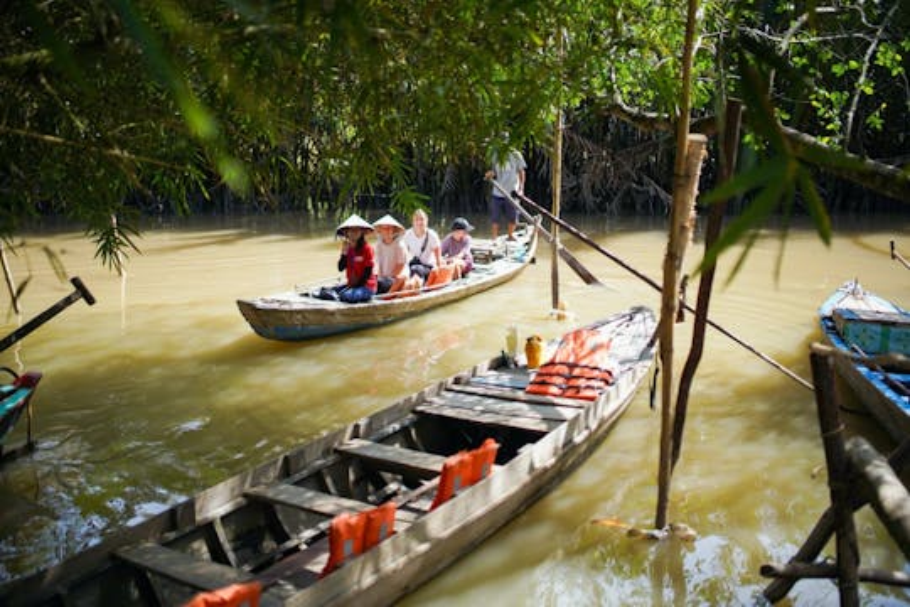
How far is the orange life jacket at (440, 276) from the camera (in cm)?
854.7
